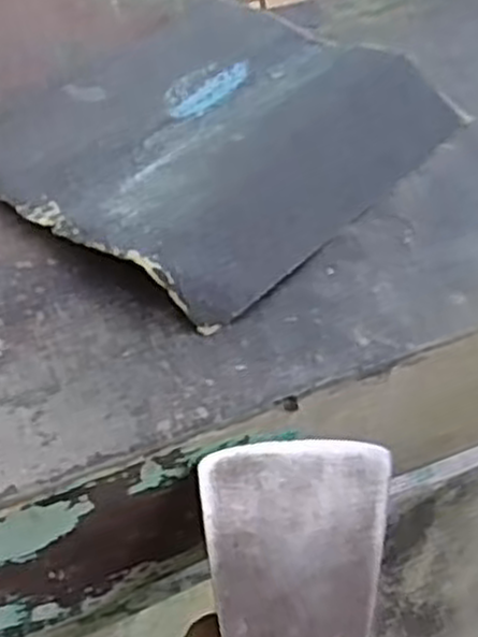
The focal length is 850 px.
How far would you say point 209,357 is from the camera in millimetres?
235

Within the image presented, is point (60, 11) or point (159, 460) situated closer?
point (159, 460)

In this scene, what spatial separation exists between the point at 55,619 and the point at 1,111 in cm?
18.7

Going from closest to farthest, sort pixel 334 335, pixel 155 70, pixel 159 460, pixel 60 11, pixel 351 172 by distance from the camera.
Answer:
pixel 159 460
pixel 334 335
pixel 351 172
pixel 155 70
pixel 60 11

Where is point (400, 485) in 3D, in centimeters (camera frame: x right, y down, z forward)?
(5.9, 6.1, 30.8)

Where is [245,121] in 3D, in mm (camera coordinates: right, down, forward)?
(2, -68, 297)

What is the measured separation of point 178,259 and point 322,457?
0.071 meters

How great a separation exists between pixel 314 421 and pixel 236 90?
14.1cm

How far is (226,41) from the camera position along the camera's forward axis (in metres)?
0.339

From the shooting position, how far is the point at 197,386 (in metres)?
0.228

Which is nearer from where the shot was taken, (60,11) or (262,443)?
(262,443)

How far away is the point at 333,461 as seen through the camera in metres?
0.248

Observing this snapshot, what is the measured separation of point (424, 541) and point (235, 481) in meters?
0.249

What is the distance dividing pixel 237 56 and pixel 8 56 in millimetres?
96

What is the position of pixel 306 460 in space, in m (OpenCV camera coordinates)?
(0.019, 0.041, 0.242)

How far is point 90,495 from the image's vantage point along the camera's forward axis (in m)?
0.216

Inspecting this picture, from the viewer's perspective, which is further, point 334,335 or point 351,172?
point 351,172

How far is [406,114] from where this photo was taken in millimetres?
310

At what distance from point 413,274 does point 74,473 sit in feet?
0.387

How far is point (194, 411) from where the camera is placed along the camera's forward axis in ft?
0.727

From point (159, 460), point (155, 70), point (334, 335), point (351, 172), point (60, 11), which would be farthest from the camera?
point (60, 11)

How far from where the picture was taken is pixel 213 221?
25.7cm

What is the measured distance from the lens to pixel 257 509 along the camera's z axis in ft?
0.755
